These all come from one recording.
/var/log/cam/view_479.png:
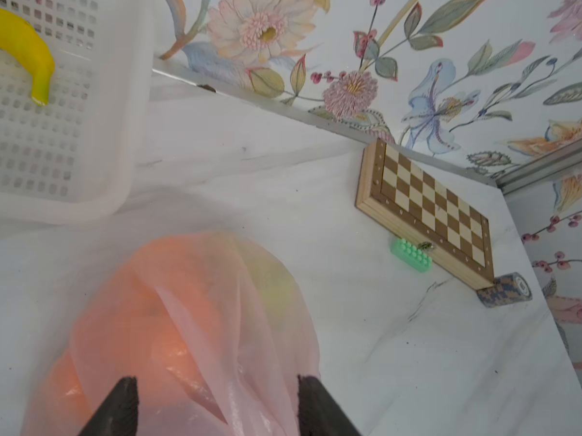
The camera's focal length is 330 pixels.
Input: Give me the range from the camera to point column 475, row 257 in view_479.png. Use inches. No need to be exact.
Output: Relative to the camera, point column 475, row 257 in view_479.png sits at a depth of 22 inches.
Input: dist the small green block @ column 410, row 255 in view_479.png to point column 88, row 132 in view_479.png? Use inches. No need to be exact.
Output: Going straight from the small green block @ column 410, row 255 in view_479.png to point column 88, row 132 in view_479.png covers 17 inches.
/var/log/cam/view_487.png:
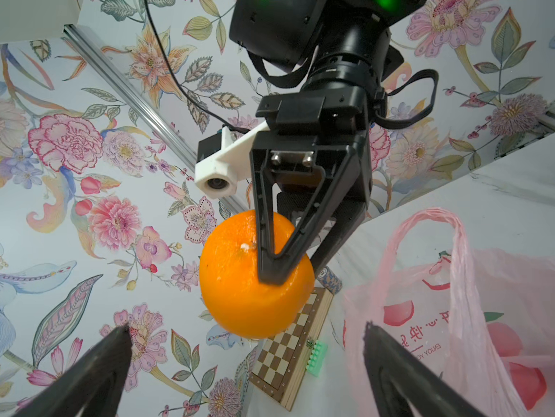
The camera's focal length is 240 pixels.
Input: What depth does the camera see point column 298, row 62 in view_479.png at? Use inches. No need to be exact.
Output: The distance between the lens and point column 298, row 62 in view_479.png is 19 inches.
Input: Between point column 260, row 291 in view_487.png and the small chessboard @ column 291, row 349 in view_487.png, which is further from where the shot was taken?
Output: When the small chessboard @ column 291, row 349 in view_487.png and point column 260, row 291 in view_487.png are compared by camera distance, the farther is the small chessboard @ column 291, row 349 in view_487.png.
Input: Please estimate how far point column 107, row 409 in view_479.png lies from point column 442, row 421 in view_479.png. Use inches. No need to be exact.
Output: The estimated distance from point column 442, row 421 in view_479.png to point column 107, row 409 in view_479.png is 18 inches.
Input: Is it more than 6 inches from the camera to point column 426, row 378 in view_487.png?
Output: nope
